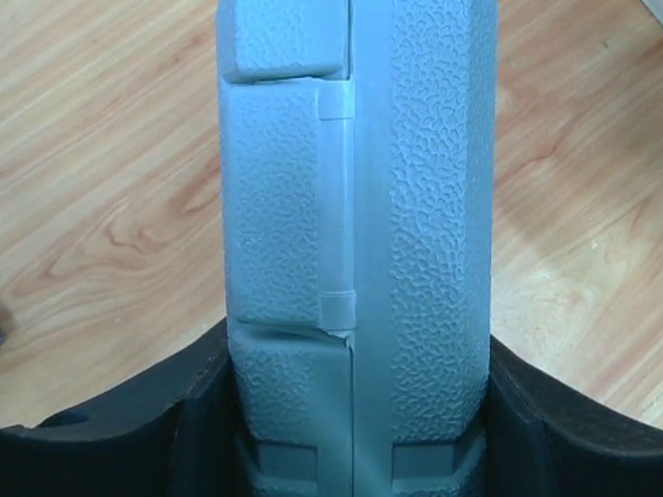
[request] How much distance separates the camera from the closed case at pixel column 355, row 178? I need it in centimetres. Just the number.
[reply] 8.5
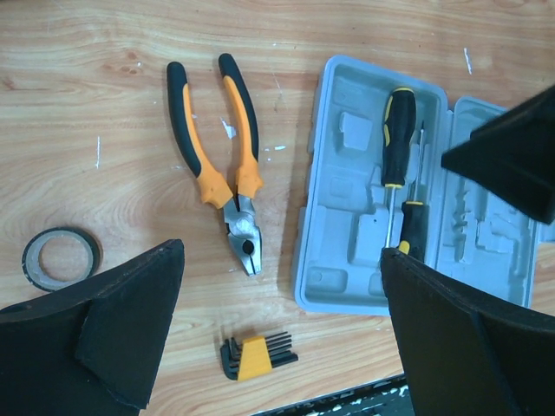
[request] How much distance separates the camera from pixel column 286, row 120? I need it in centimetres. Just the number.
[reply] 27.5
